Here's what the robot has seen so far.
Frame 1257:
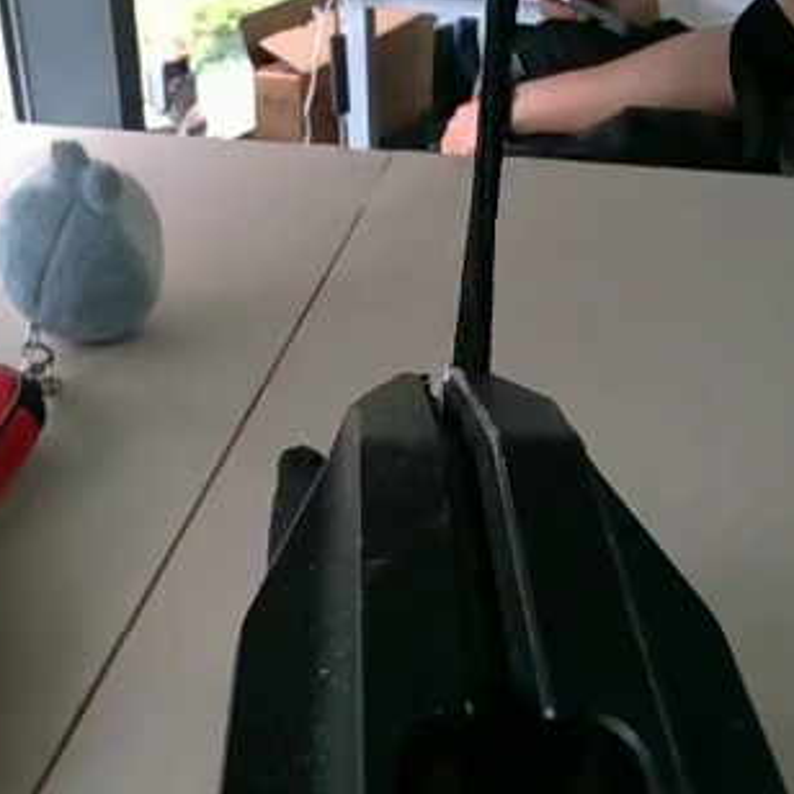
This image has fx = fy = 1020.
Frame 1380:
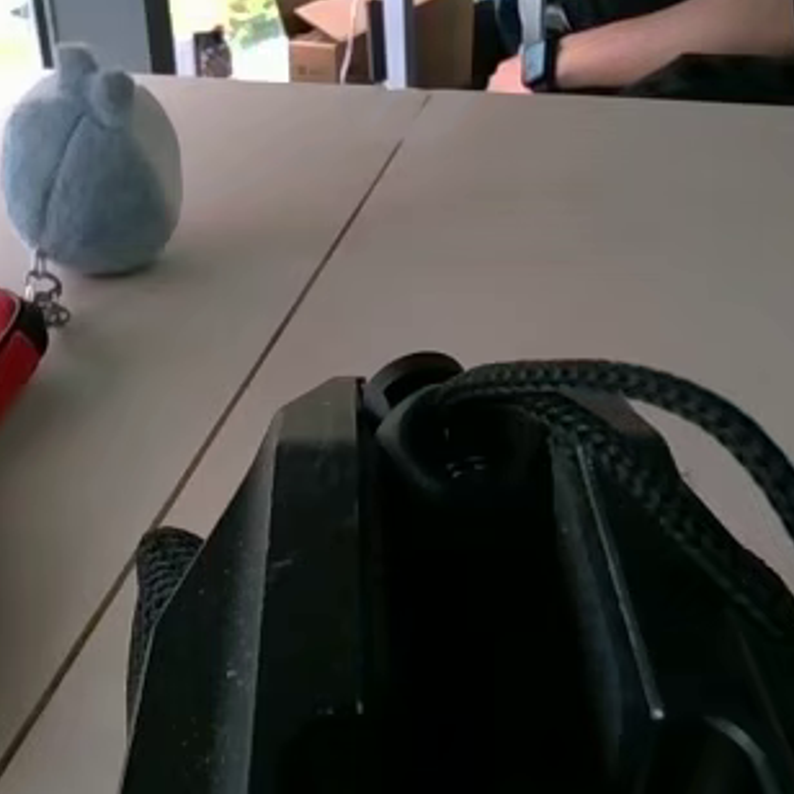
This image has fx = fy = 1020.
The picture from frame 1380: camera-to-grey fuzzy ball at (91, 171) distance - 35.5 cm.
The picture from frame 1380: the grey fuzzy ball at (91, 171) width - 7.0 cm.
